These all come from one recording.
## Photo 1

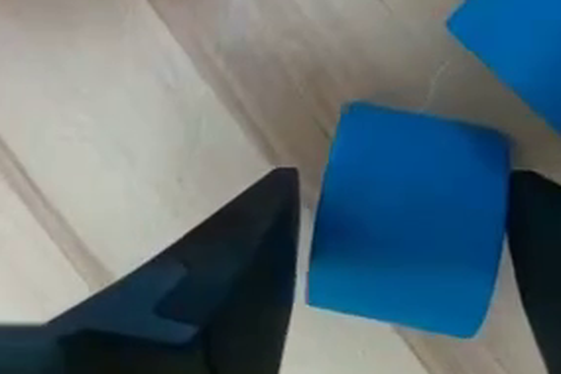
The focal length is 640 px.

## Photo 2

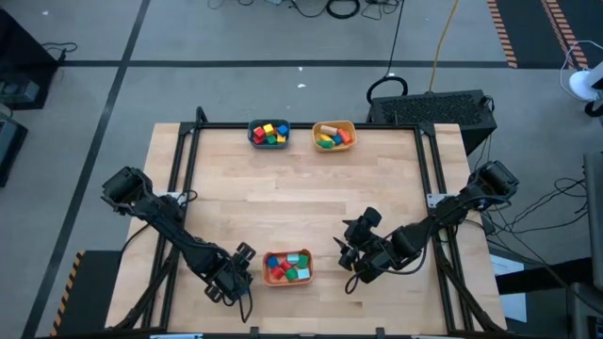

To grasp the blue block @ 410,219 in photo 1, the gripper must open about 0.03 metres.
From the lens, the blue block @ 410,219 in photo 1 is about 0.10 metres away.
